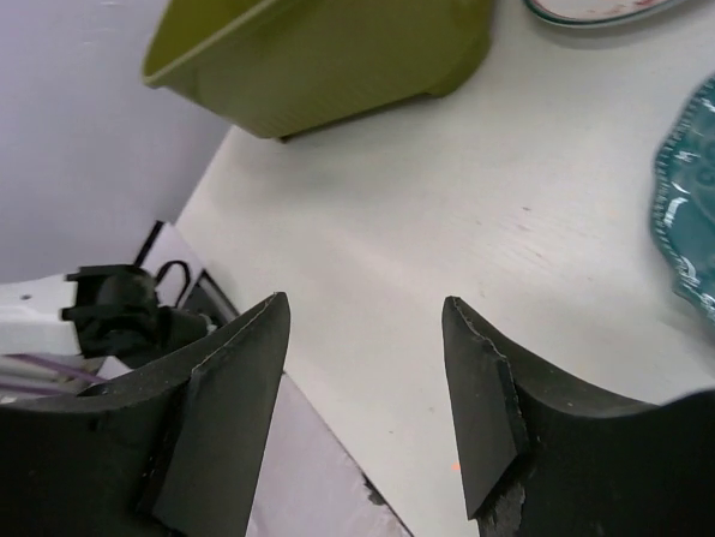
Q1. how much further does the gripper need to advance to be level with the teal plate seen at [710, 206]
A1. approx. 9.2 cm

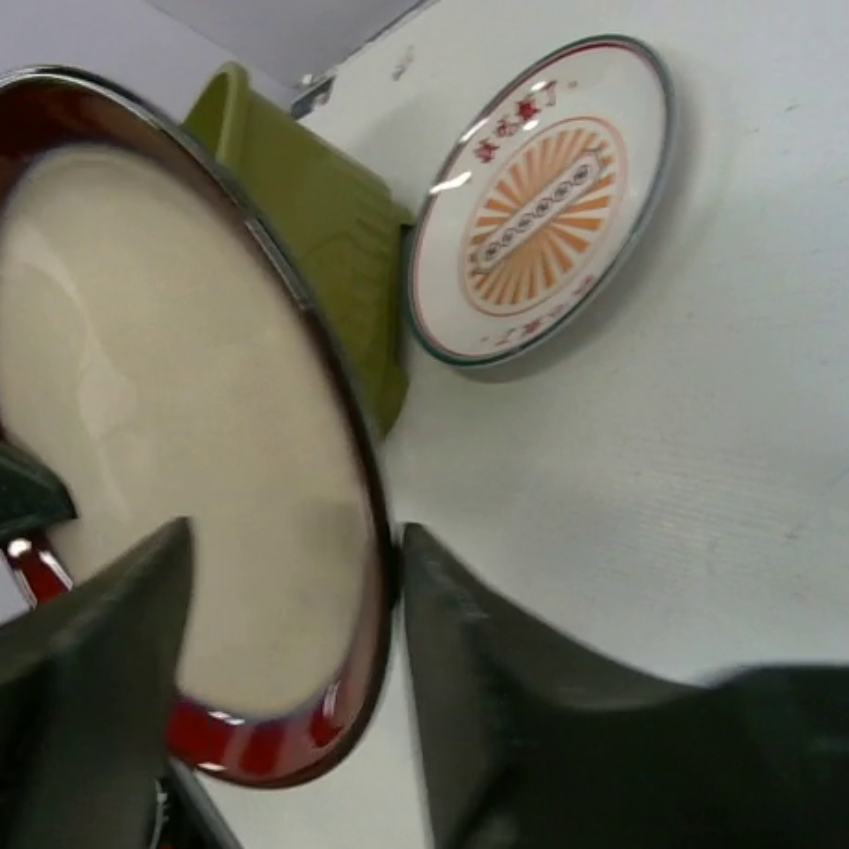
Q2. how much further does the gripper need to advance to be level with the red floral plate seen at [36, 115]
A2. approx. 9.3 cm

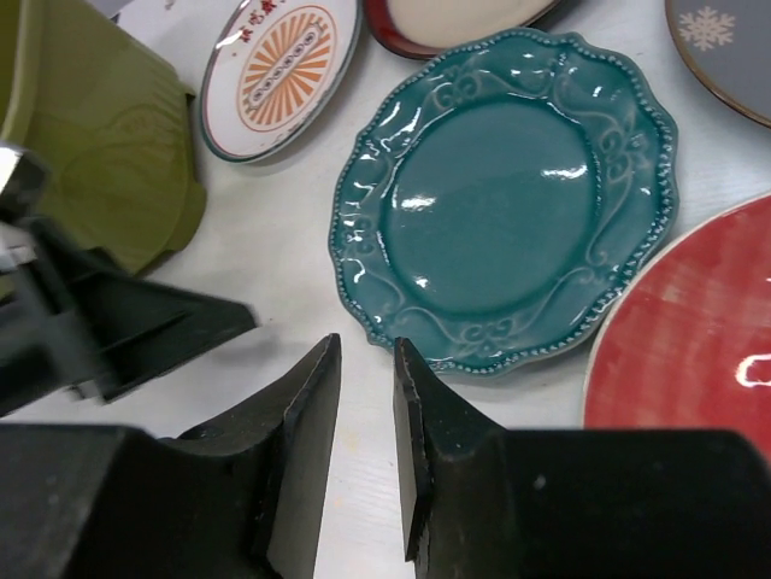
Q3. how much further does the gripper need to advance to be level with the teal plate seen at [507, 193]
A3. approx. 13.7 cm

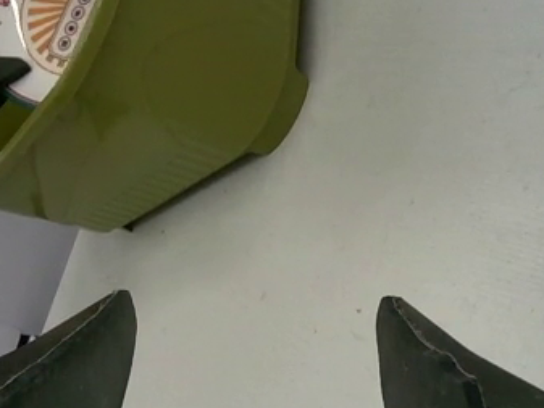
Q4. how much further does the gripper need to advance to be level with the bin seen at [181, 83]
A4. approx. 25.1 cm

